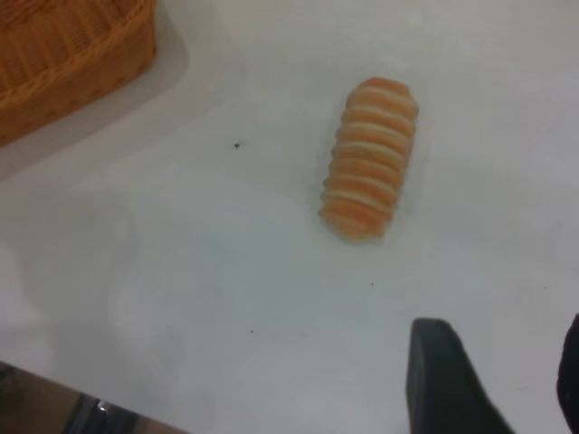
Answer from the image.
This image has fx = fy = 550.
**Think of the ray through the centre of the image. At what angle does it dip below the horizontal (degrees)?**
66

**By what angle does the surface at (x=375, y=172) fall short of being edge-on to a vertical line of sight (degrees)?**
77

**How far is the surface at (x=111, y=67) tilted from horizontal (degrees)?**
88

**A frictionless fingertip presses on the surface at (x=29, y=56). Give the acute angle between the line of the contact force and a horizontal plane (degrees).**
82

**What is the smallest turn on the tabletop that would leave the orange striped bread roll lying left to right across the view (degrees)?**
75

